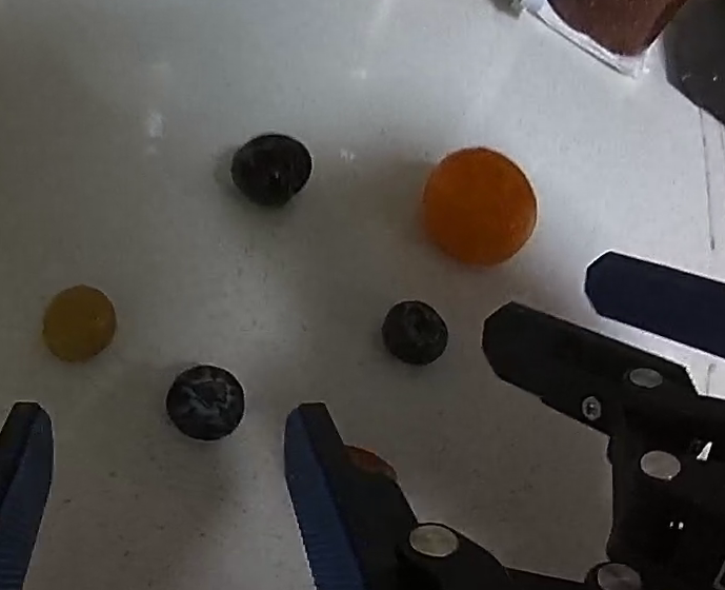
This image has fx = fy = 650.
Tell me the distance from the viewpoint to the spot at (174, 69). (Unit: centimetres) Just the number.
26.2
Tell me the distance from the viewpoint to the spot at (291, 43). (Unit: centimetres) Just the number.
29.6
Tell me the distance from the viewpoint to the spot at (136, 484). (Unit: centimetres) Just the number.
17.1
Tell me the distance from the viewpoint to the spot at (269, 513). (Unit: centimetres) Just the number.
18.1
